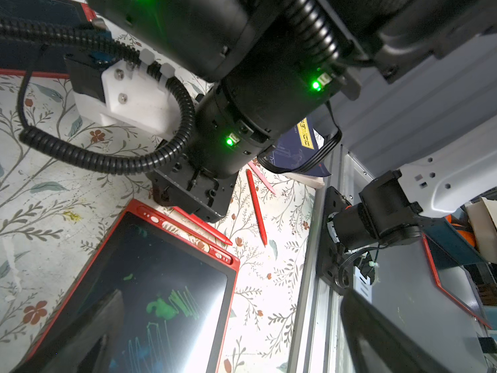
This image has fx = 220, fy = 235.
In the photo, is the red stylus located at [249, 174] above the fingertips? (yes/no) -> yes
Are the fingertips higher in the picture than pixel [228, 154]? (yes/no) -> no
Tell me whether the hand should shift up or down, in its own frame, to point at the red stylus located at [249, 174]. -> down
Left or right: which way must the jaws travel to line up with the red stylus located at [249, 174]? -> right
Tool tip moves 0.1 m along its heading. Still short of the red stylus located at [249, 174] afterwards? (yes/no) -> yes
